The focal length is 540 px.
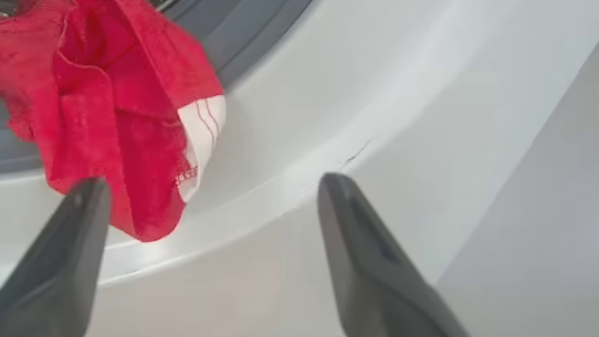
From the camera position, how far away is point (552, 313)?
641mm

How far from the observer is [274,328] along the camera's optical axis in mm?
388

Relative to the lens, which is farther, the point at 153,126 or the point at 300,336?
the point at 300,336

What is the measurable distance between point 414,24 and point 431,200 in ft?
0.38

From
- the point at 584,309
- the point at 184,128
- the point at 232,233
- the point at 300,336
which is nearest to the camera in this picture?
the point at 184,128

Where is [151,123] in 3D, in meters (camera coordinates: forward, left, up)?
(0.206, 0.058, 0.017)

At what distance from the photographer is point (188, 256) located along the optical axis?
29.2 cm

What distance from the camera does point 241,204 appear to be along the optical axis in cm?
28.9

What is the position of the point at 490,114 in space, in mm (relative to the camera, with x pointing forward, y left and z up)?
(280, -92, 27)

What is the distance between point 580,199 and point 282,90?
666 millimetres

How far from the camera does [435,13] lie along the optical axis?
24.2 cm

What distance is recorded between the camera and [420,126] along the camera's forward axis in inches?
10.66

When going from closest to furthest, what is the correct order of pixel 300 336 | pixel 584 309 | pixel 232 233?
1. pixel 232 233
2. pixel 300 336
3. pixel 584 309

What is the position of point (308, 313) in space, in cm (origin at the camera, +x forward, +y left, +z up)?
(38.5, -0.5, -9.8)

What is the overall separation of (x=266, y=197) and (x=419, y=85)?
0.09 metres

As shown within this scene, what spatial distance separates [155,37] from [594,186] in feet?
2.55

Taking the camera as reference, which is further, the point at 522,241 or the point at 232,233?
the point at 522,241

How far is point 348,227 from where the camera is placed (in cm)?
8.9

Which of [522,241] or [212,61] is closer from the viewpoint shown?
[212,61]

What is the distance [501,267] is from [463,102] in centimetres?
45.3

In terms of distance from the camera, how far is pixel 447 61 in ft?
0.82

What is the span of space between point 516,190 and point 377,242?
739mm

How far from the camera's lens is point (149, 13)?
0.675 ft
